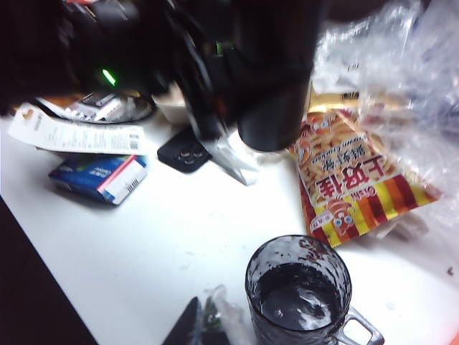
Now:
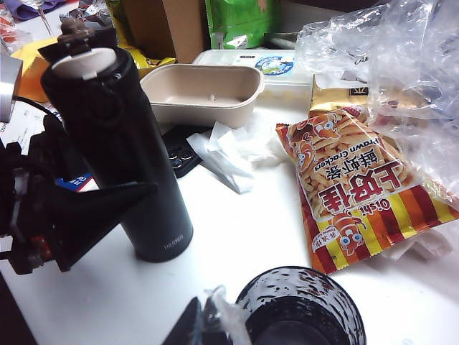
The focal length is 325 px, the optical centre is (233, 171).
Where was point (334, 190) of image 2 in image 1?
[329, 179]
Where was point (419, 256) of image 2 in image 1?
[401, 236]
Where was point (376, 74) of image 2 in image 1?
[366, 79]
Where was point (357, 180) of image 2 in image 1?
[348, 171]
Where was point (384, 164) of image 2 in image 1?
[371, 157]
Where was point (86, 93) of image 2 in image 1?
moved
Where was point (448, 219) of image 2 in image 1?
[424, 203]
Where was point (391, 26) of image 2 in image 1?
[378, 38]
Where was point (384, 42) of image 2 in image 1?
[372, 52]
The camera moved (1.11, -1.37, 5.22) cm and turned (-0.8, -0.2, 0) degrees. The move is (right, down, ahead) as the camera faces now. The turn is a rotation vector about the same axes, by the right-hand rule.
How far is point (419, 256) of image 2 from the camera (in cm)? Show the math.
Same point in image 1: (401, 236)
Lens distortion: small
Corrected for the turn = (401, 236) rotated by (0.8, 0.2, 0) degrees = (402, 231)
Disparity in y = 231 - 256 = -25 px
Pixels from centre = 231 - 171 = 60 px
Depth = (focal length × move down - pixels from centre × move ahead) / disparity = (325 × (-1.37) - 60 × 5.22) / (-25) = (-445.25 - 313.2) / (-25) = -758.45 / (-25) = 30.3 cm
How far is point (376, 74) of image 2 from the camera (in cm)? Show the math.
Same point in image 1: (366, 79)
Lens distortion: small
Corrected for the turn = (366, 79) rotated by (0.8, 0.2, 0) degrees = (368, 74)
Disparity in x = 368 - 376 = -8 px, too small to triangulate
Depth by eye ≈ 36.4 cm
